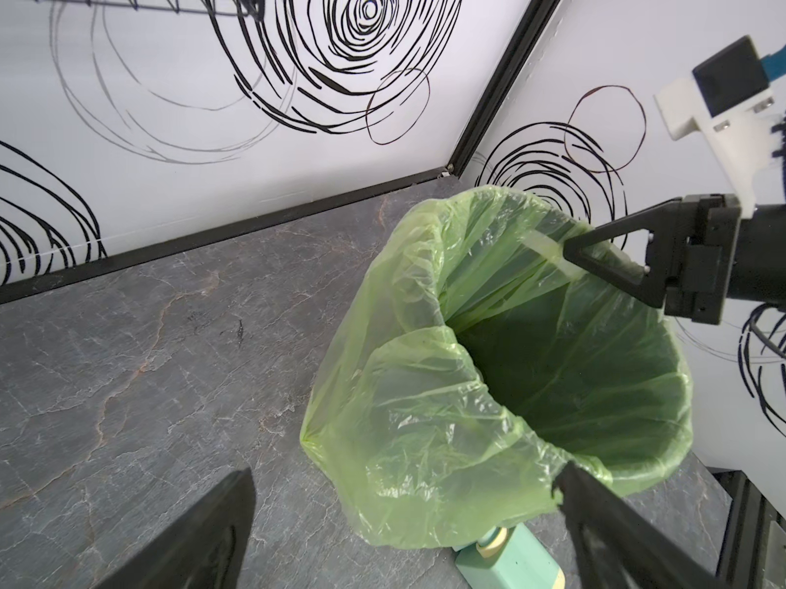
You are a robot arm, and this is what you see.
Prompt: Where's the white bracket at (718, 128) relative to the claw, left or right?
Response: right

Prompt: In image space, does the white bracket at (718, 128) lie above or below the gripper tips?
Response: above

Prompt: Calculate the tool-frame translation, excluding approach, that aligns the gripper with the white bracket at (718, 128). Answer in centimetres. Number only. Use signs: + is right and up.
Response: 18.4, 8.4

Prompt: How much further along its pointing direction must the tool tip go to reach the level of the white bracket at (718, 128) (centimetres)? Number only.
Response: 15.2

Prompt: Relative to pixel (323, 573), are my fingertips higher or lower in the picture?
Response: higher

